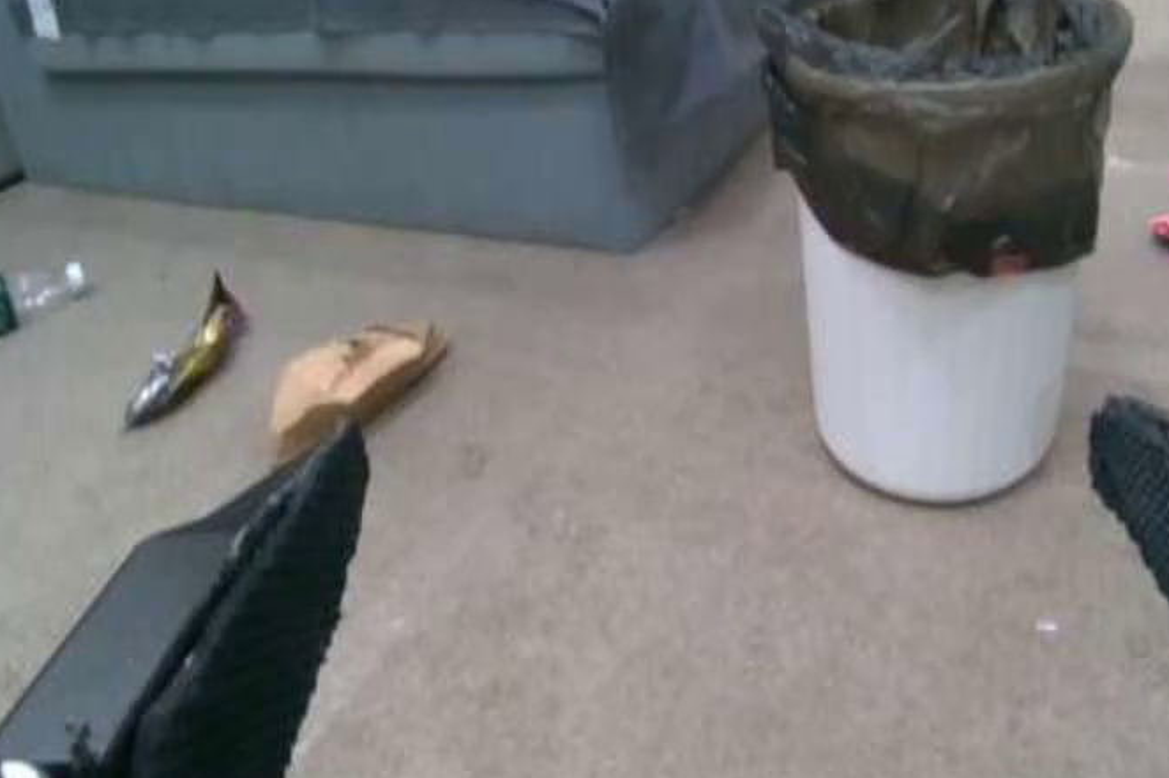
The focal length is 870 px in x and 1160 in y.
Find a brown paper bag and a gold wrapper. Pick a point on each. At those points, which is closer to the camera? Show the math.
Brown paper bag: pixel (350, 380), depth ≈ 81.4 cm
Gold wrapper: pixel (186, 357), depth ≈ 90.4 cm
Comparison: 81.4 < 90.4
Answer: brown paper bag
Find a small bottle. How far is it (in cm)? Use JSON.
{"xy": [6, 300], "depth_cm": 109.2}
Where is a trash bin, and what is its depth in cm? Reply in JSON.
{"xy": [942, 230], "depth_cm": 52.6}
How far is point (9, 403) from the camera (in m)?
0.96
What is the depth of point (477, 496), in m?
0.74
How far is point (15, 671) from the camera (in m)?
0.64
